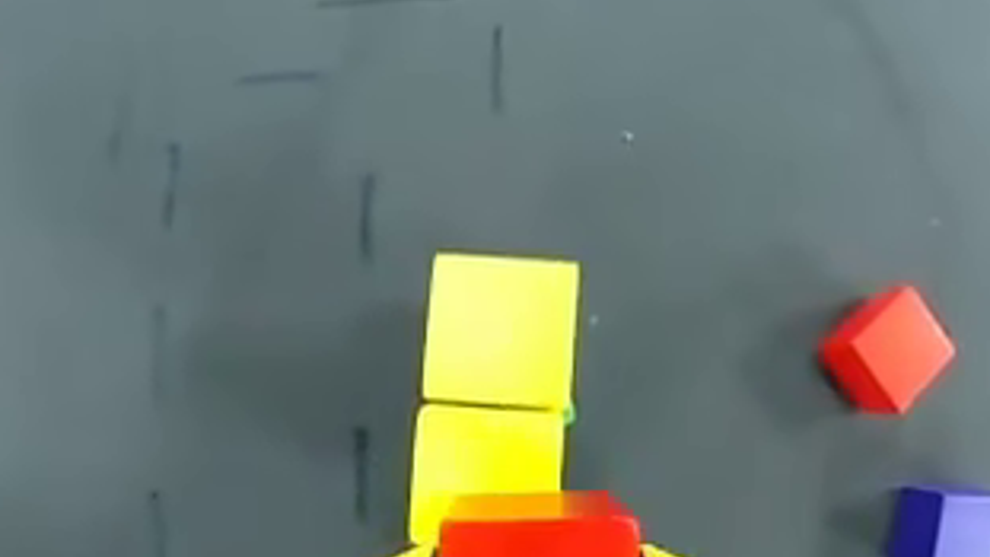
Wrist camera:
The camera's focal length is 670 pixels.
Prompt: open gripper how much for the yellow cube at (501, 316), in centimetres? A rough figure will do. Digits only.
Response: 3

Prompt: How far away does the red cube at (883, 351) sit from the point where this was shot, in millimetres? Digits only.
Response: 192

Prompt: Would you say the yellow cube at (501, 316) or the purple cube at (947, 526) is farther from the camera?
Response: purple cube

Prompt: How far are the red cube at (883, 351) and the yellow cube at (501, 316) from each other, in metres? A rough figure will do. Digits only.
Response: 0.13

